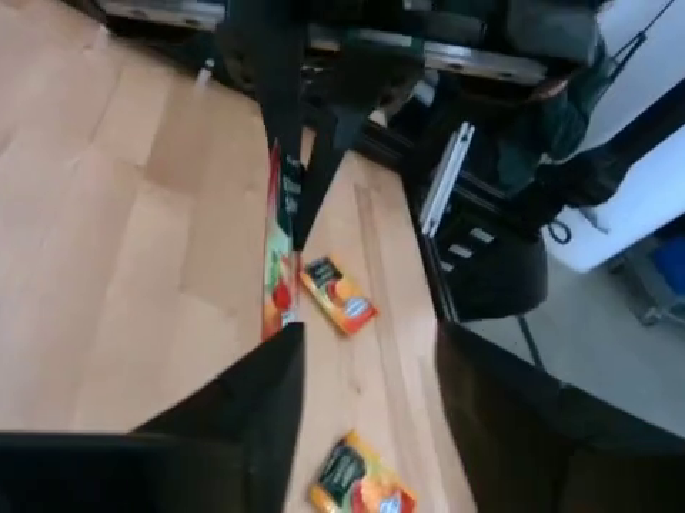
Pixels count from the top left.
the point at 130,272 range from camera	31.7 cm
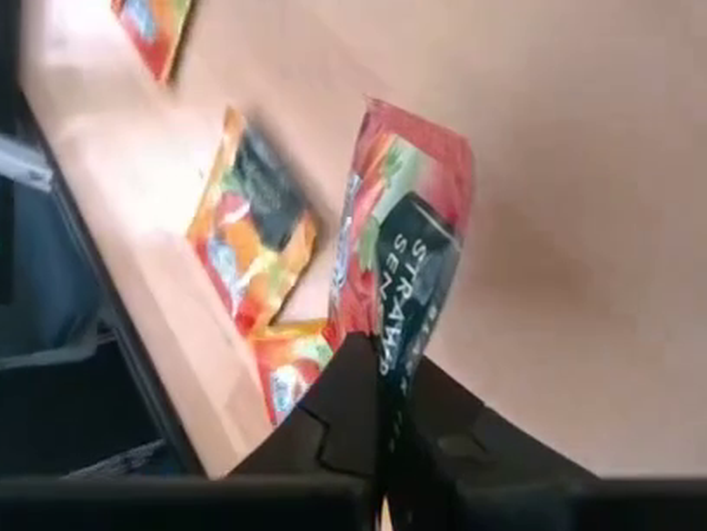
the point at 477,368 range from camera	14.9 cm
